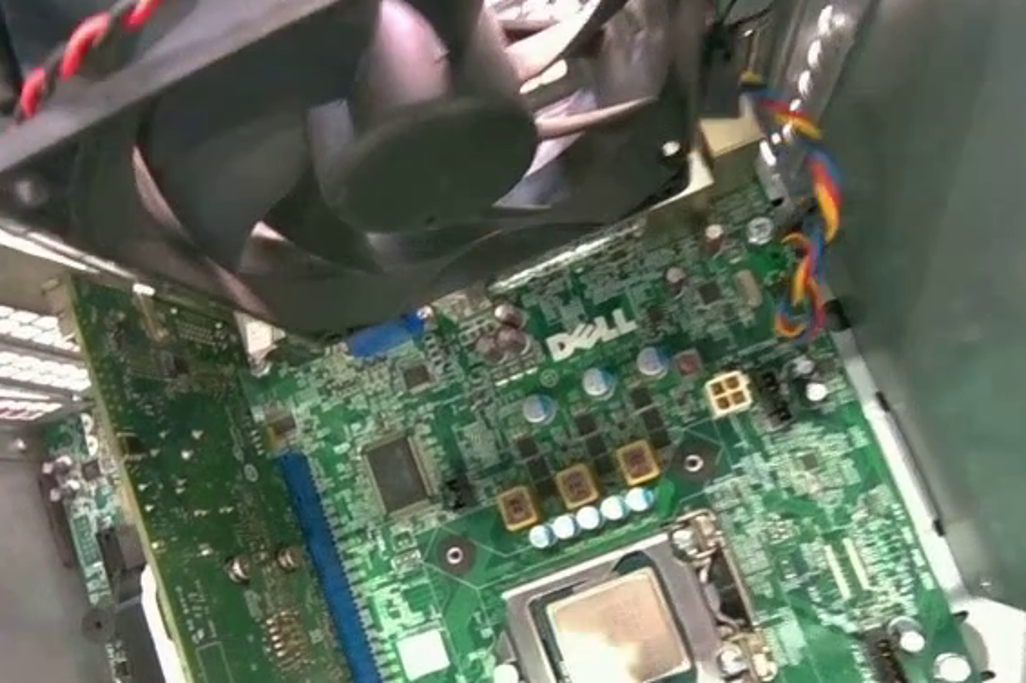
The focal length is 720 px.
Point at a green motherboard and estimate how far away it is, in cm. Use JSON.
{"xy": [599, 511], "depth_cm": 20.2}
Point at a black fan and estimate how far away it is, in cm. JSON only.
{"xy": [388, 153], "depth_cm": 10.4}
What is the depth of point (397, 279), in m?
0.158
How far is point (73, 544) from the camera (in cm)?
22.5
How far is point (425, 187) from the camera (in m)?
0.115
